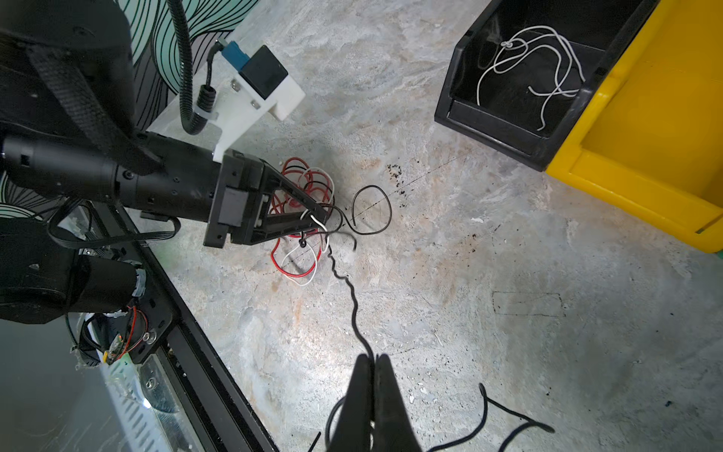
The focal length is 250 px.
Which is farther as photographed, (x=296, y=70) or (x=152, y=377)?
(x=296, y=70)

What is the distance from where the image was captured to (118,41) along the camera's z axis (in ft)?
0.419

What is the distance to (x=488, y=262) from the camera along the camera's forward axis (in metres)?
0.245

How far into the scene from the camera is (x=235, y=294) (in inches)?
12.27

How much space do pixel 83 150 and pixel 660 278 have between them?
1.404 feet

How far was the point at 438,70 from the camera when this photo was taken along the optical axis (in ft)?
1.100

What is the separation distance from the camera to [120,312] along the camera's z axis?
0.328 m

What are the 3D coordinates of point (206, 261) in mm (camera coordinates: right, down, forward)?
(-222, 50, 340)

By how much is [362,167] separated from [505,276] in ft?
0.638

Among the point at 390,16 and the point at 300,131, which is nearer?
the point at 300,131

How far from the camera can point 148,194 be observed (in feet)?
0.589

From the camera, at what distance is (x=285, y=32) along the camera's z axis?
45.7 cm

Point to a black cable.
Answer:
(353, 297)

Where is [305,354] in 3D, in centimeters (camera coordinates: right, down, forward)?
(-6.9, 12.9, 26.5)

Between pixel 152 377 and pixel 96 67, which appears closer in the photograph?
pixel 96 67

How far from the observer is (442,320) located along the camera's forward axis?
0.788 ft

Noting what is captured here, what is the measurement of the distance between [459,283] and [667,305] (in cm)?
15.5

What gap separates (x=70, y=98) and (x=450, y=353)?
29.3cm
